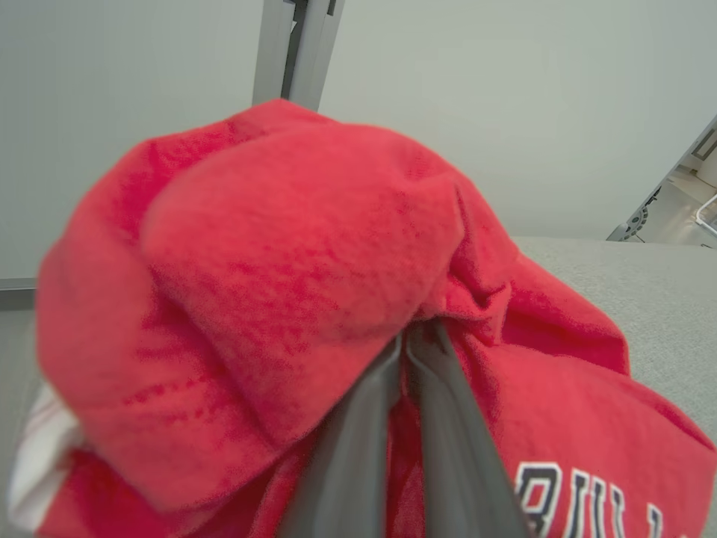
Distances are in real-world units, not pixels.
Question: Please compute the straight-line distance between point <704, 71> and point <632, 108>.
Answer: roughly 201 mm

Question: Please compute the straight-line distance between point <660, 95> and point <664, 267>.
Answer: roughly 483 mm

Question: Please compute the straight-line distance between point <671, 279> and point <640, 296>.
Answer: roughly 109 mm

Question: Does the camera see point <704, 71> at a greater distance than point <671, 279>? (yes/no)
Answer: yes

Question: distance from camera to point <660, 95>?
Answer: roughly 686 mm

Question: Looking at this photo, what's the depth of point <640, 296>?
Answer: roughly 367 mm

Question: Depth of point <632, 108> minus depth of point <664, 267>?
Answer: roughly 236 mm

